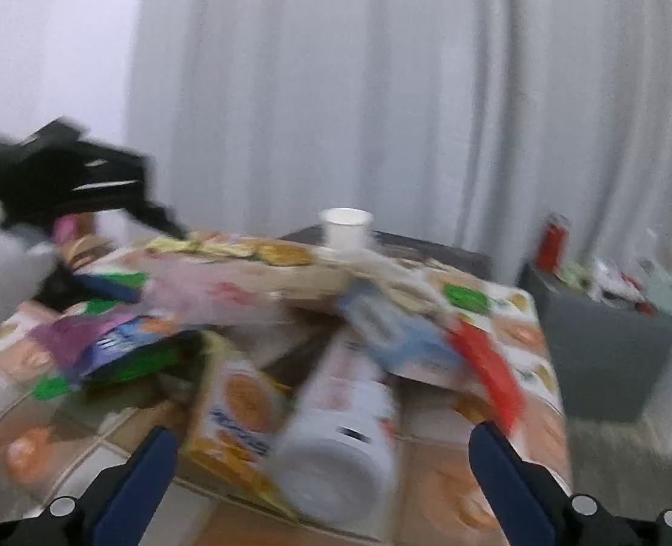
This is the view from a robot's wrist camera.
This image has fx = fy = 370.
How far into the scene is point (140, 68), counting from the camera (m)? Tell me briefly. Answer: The camera sees point (140, 68) at a depth of 1.032 m.
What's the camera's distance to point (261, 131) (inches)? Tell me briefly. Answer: The range from the camera to point (261, 131) is 49.4 in.
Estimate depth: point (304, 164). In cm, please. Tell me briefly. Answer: In camera coordinates, point (304, 164) has a depth of 125.9 cm.
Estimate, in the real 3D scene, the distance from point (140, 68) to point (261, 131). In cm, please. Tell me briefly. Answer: The estimated distance from point (261, 131) to point (140, 68) is 51.2 cm.
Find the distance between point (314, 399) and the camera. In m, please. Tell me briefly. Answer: Looking through the camera, point (314, 399) is about 0.202 m away.
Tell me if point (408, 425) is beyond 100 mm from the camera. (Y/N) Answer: Y
